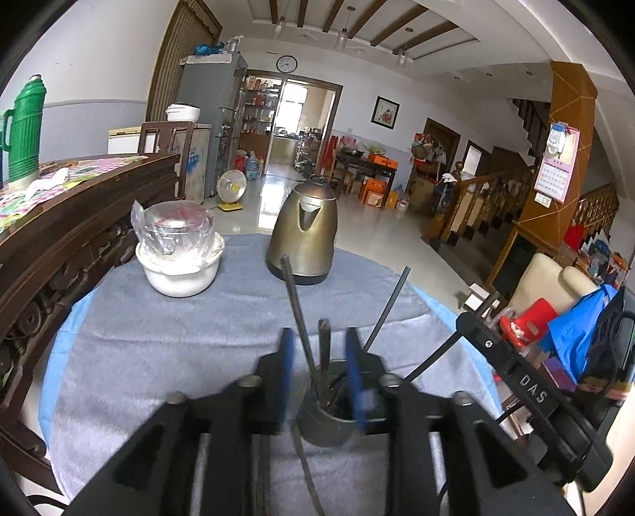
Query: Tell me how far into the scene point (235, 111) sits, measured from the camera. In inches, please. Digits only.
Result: 96.7
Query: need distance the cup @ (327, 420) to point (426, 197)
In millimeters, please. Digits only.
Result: 4470
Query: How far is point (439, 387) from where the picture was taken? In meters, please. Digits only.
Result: 0.371
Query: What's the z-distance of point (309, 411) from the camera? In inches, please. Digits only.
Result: 9.3
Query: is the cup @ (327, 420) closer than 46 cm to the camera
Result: yes
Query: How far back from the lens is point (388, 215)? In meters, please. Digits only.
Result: 3.831
